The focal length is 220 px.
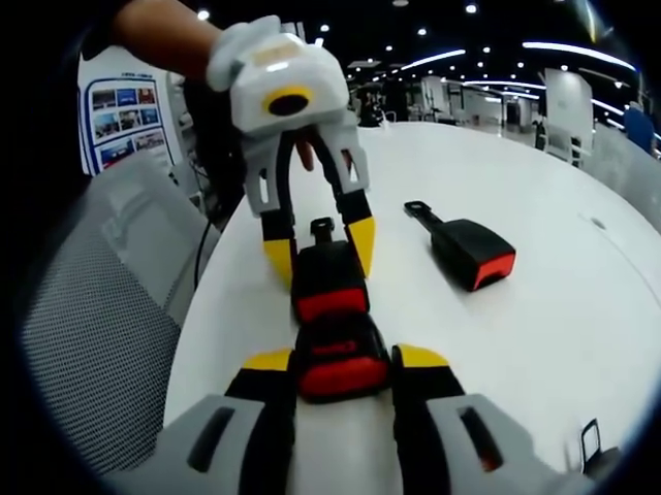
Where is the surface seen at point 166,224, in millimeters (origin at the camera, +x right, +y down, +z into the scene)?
(-242, -43, 237)

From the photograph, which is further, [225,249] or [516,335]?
[225,249]

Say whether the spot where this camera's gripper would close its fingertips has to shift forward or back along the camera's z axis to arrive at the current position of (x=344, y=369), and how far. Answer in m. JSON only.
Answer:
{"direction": "back", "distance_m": 0.031}

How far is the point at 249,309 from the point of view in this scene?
17.0 cm

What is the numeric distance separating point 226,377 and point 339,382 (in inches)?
3.35

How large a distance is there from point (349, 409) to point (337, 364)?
3.3cm

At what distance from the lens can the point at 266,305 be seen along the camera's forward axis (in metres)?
0.17

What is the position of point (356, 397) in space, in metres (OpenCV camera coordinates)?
(0.010, 0.080, 0.104)

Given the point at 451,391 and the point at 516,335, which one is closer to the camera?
the point at 451,391

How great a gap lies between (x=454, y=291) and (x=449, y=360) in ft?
0.19

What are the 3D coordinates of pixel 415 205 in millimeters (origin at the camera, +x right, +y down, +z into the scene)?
(97, -62, 259)

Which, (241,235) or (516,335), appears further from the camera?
(241,235)

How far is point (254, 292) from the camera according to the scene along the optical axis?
0.613 ft

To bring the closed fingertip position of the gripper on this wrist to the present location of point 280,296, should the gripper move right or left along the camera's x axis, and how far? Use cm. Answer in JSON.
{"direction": "left", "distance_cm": 5.3}

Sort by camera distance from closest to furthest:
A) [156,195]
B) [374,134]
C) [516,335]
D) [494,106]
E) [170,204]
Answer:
[516,335] → [156,195] → [170,204] → [374,134] → [494,106]

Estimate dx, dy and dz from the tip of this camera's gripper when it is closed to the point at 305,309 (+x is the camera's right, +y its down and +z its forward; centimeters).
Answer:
(-2.5, -2.8, 0.6)

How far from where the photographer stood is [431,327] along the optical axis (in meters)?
0.13

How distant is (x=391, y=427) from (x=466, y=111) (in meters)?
6.38

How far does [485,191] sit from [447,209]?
11.3 centimetres

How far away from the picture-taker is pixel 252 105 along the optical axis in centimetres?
8.2

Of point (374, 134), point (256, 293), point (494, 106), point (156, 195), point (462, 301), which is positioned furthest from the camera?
point (494, 106)

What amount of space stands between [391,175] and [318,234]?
218 millimetres

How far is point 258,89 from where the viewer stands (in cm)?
7.7

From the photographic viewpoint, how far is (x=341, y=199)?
16.5 centimetres

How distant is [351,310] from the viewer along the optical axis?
0.13 m

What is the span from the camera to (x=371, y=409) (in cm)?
9.6

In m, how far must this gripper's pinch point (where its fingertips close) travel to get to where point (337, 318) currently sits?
0.02
